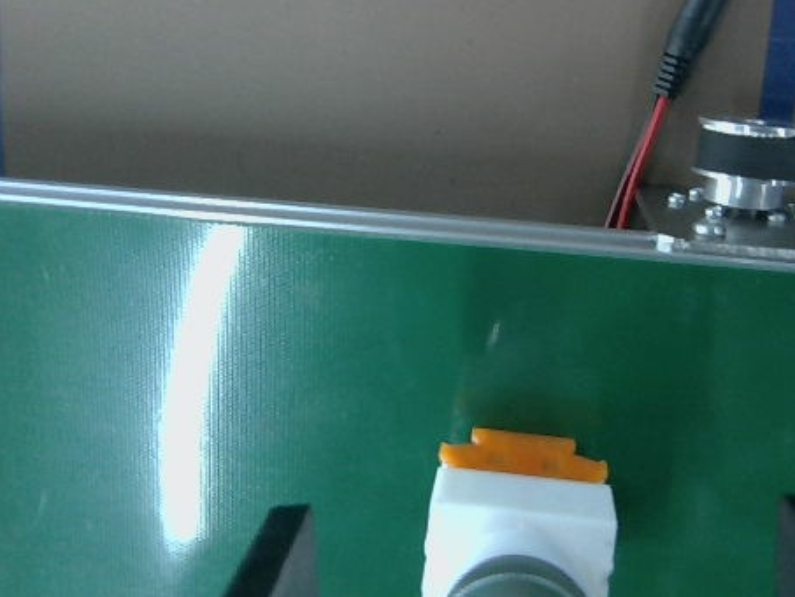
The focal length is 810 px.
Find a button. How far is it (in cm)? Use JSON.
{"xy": [520, 545], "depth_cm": 17.4}
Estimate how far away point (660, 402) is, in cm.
18.7
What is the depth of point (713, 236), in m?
0.18
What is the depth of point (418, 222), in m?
0.19
